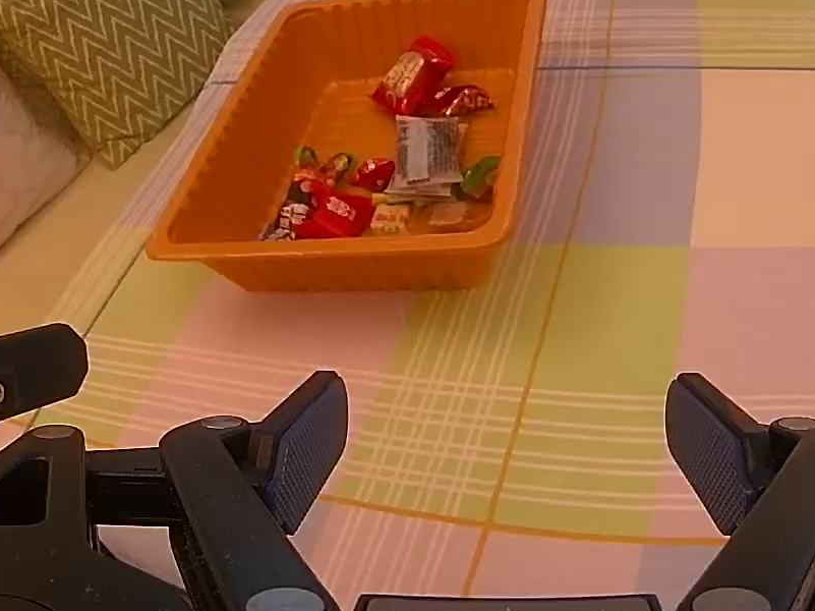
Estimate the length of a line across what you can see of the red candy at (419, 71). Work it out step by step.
Physical span: about 6.1 cm
Opposite edges: (389, 111), (440, 45)
Apparent span = sqrt((440 - 389)^2 + (111 - 45)^2) = 83 px
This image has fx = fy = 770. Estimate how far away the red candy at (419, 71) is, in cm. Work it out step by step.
Distance from the camera = focal length * physical span / apparent span = 770 * 6.1 / 83 = 56.6 cm
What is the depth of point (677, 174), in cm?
47.1
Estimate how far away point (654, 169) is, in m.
0.477
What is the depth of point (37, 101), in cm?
115.3
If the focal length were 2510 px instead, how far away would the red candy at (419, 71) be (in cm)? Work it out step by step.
Distance from the camera = focal length * physical span / apparent span = 2510 * 6.1 / 83 = 184.5 cm
